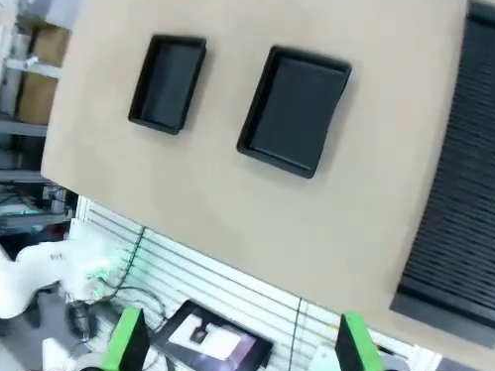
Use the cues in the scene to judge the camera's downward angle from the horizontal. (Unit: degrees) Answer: 64
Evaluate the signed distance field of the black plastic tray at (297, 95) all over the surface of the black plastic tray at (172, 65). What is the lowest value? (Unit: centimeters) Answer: 12
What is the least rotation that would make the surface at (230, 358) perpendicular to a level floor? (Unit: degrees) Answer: 31
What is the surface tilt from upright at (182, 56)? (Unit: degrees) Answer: 89
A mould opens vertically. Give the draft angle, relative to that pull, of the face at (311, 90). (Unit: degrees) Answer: 89
